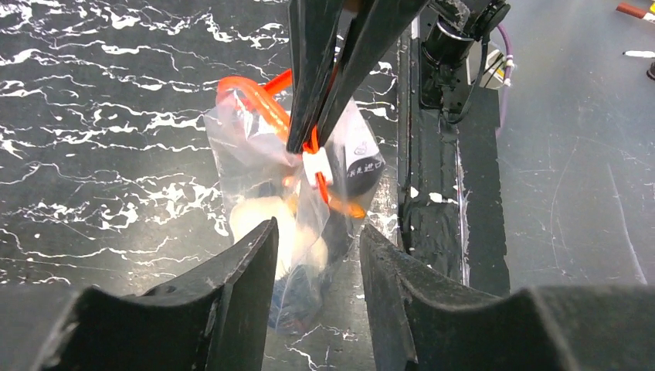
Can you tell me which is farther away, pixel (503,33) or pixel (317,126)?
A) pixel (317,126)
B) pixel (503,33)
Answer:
B)
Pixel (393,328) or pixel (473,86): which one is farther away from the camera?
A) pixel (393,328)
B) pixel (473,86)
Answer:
B)
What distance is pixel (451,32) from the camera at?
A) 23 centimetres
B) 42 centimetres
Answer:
B)
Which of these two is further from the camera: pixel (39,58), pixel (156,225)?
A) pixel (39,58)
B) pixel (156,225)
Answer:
A)
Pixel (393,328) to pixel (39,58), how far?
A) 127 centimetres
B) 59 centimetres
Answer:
B)
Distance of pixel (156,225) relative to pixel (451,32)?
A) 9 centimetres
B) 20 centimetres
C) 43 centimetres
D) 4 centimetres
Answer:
C)
